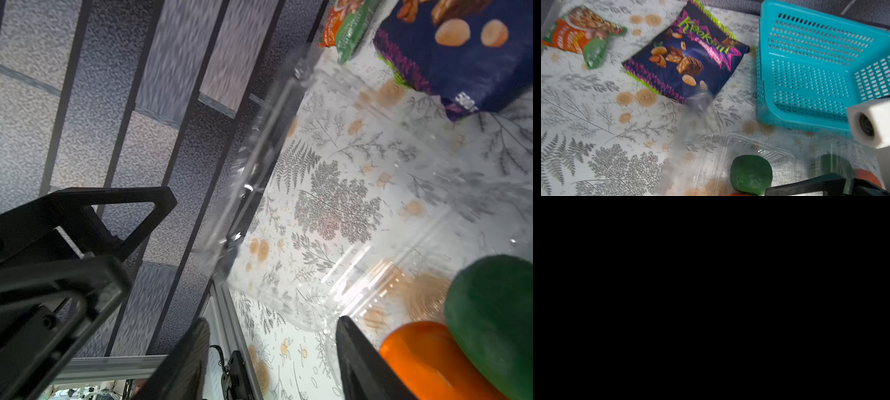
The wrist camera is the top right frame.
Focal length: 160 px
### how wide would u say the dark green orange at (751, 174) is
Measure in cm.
6.7 cm, roughly.

